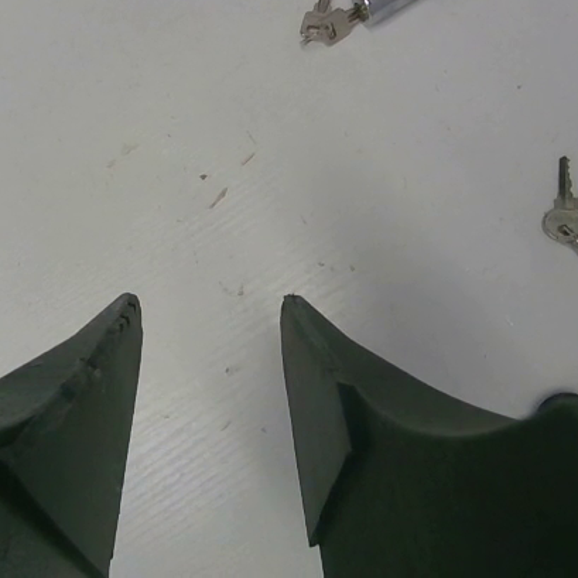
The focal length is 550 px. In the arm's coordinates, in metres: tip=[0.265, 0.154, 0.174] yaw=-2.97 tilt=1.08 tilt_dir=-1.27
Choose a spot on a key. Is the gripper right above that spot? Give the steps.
Key: at (568, 223)
Going straight down, the gripper lands at: (281, 328)
Offset right in the picture ≈ 0.147 m
Offset up in the picture ≈ 0.051 m
Picture right, in the arm's axes = (cos(yaw), sin(yaw)) = (cos(-2.97), sin(-2.97)) = (-0.985, -0.171)
Picture up, in the arm's axes = (-sin(yaw), cos(yaw)) = (0.171, -0.985)
Move = offset right × picture right + offset up × picture up = 0.147 × (-0.985, -0.171) + 0.051 × (0.171, -0.985) = (-0.136, -0.075) m
New position = tip + move = (0.265, 0.154) + (-0.136, -0.075) = (0.129, 0.079) m
Distance to move = √((-0.136)² + (-0.075)²) = 0.155 m
Lined up (within 0.02 m)? 0.155 ≥ 0.02, so no
